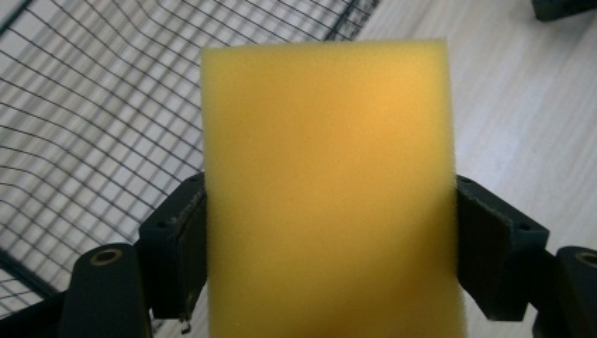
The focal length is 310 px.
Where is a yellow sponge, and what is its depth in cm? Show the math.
Location: (327, 190)
Opposite edges: (207, 195), (453, 188)
Apparent size = √((453 - 207)² + (195 - 188)²) = 246 px
Physical size ≈ 6.6 cm
Distance from the camera = focal length · physical size / apparent size = 310 · 6.6 / 246 = 8.3 cm
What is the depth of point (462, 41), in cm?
23.2
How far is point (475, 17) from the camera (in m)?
0.235
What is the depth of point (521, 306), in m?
0.070
